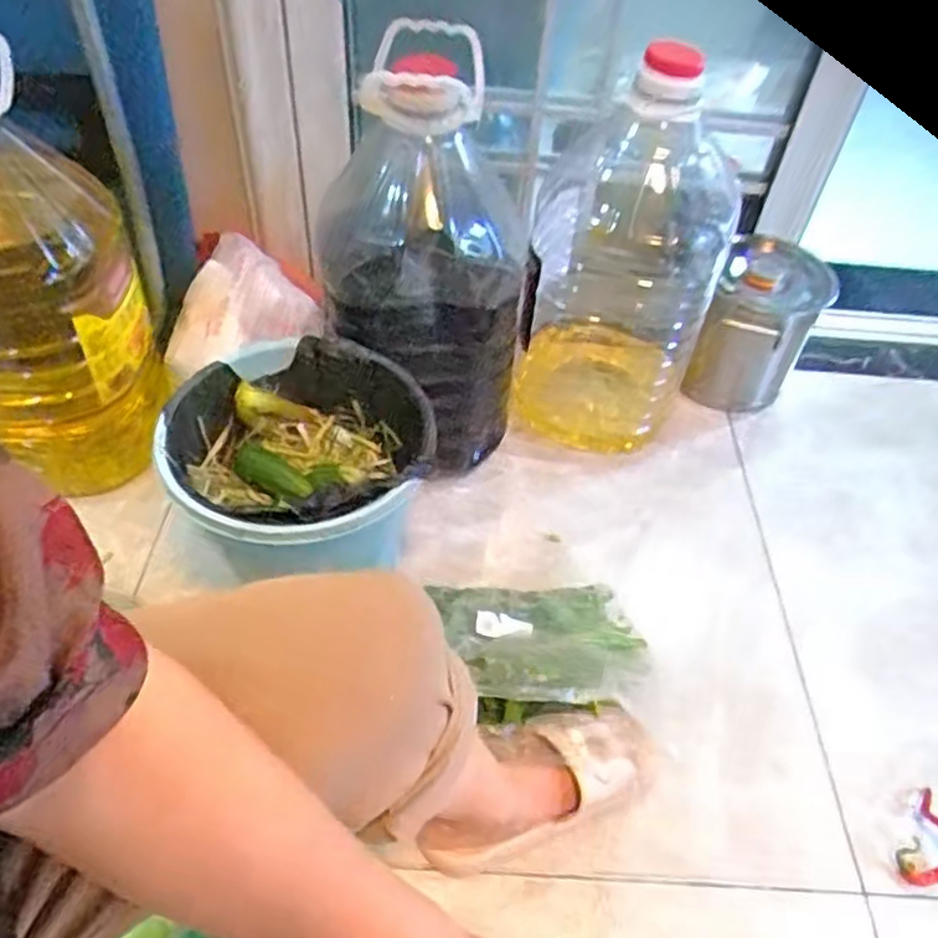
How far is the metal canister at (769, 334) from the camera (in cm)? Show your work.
Edges: (794, 243), (729, 413)
Actual span ~ 27.6 cm
Span in the image = sqrt((794 - 729)**2 + (413 - 243)**2) = 182 px
Focal length ~ 740 px
Distance = focal length * actual span / span in the image = 740 * 27.6 / 182 = 112.2 cm
